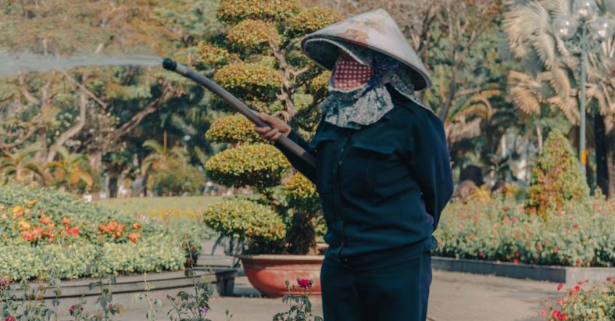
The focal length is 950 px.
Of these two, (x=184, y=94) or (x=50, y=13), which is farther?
(x=184, y=94)

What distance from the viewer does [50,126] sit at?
3833 centimetres

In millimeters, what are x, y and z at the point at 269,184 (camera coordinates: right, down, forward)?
(-465, 300, 11743)

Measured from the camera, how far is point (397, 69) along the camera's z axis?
3.94 metres

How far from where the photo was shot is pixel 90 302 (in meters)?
9.56

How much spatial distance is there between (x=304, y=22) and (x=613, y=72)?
18.8 metres

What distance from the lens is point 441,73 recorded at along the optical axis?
38369 millimetres

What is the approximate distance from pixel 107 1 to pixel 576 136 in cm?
1799

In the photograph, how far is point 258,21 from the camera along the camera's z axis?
12102 mm

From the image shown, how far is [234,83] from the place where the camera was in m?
11.5

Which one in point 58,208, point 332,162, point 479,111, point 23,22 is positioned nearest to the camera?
point 332,162

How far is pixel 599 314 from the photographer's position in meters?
7.99

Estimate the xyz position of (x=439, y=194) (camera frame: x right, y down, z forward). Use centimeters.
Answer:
(54, 14, 391)

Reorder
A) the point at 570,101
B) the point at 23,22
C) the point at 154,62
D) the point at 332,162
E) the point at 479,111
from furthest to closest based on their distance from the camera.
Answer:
the point at 479,111 > the point at 23,22 > the point at 570,101 > the point at 154,62 > the point at 332,162

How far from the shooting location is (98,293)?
31.8 feet

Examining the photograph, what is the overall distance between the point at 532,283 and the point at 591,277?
867 millimetres

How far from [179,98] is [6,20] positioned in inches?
433

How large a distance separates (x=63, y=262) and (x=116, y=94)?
29496 millimetres

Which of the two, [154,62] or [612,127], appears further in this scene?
[612,127]

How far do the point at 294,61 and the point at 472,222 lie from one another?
21.5ft

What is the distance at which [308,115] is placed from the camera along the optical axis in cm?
1210

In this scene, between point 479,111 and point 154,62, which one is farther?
point 479,111

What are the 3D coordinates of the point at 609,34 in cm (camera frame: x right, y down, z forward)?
(634, -264, 1984)
